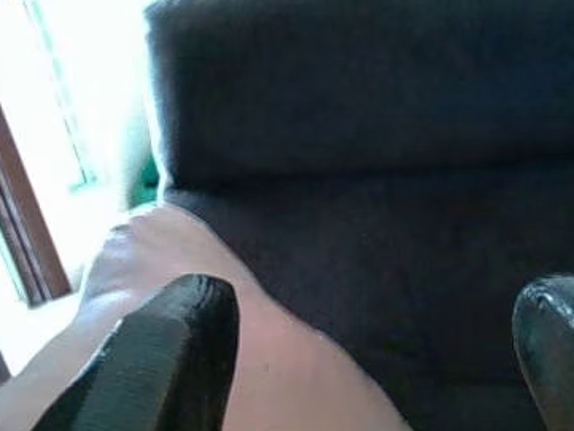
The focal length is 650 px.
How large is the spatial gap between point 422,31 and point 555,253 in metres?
0.219

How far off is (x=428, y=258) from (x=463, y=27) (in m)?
0.197

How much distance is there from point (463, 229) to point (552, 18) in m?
0.186

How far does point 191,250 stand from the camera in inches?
18.05

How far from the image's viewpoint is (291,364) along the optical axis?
0.404 meters

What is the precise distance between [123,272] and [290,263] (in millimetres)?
223

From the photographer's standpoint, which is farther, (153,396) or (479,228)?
(479,228)

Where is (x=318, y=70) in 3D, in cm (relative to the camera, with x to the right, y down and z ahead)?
(2.9, -13.0, 59.2)

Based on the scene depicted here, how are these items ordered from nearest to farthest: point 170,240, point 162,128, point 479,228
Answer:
point 170,240, point 479,228, point 162,128

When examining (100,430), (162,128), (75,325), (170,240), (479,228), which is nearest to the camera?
(100,430)

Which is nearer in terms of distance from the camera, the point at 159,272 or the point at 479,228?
the point at 159,272

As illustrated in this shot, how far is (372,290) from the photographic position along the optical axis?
577 millimetres

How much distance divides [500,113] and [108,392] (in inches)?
20.29

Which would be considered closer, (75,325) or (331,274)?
(75,325)

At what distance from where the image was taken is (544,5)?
51.0 cm

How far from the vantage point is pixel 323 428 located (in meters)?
0.378

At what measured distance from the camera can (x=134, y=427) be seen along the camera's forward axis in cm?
6.2

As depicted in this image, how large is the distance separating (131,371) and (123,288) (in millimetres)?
339

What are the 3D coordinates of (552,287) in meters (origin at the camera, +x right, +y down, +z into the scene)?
(0.039, 0.011, 0.092)

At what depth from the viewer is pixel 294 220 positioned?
0.623 m

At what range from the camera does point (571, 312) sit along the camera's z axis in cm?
8.1

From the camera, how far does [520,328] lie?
102 millimetres

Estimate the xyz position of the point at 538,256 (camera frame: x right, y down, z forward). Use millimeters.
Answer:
(212, 35, 529)
